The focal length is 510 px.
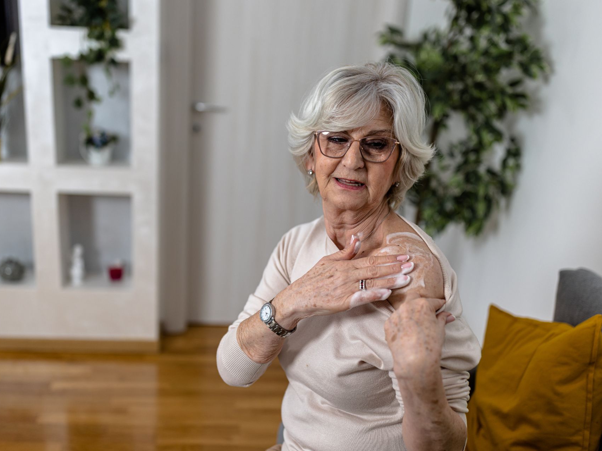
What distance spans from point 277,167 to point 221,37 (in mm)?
730

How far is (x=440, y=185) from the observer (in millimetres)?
2314

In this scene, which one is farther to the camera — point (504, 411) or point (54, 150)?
point (54, 150)

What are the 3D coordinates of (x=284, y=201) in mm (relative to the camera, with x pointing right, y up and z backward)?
(-92, 134, -2879)

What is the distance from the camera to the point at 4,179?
7.71ft

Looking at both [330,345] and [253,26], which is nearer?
[330,345]

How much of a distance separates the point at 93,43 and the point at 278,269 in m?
1.64

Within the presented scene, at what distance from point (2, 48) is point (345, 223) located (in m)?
2.07

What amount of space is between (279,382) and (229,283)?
74cm

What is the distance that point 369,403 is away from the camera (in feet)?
3.48

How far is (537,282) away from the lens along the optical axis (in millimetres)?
1869

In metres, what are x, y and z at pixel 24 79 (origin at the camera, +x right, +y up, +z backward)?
(-1.23, 0.65, -2.26)

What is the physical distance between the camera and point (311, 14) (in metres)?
2.66

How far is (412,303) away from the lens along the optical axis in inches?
34.9

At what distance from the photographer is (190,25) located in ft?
8.35

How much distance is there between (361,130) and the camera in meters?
1.03

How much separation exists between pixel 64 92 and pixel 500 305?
7.38 feet

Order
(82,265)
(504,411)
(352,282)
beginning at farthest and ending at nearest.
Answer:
1. (82,265)
2. (504,411)
3. (352,282)

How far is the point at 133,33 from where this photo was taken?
2.25 metres

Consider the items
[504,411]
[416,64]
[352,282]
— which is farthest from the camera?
[416,64]

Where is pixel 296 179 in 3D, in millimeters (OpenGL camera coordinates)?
(-28, 257, -2842)

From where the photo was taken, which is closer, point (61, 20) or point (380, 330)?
point (380, 330)

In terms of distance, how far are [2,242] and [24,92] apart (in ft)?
2.82
